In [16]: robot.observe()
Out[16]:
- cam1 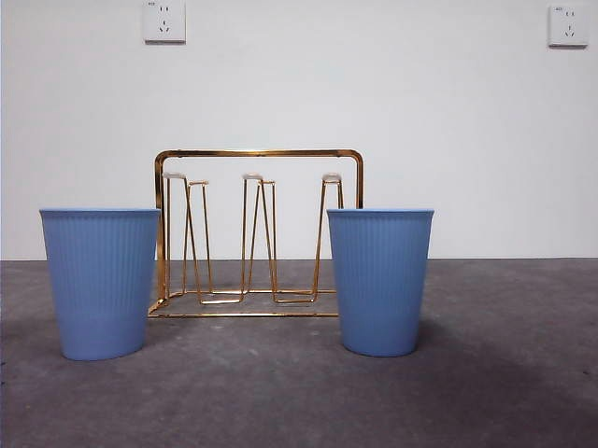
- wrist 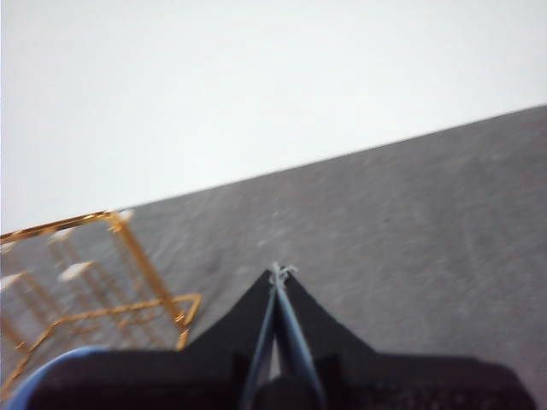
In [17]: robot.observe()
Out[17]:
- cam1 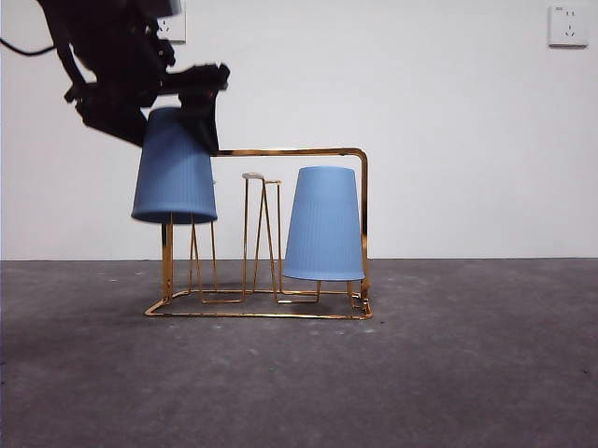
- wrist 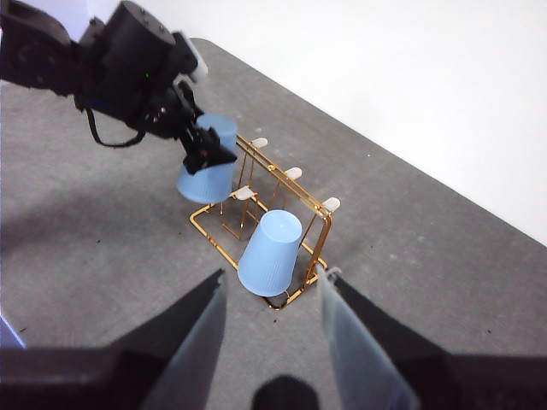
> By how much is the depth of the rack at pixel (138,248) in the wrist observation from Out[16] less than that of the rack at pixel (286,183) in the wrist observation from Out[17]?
0.120 metres.
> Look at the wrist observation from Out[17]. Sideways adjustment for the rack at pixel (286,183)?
Right by 0.009 metres.
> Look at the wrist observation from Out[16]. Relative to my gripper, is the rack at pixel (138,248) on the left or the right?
Left.
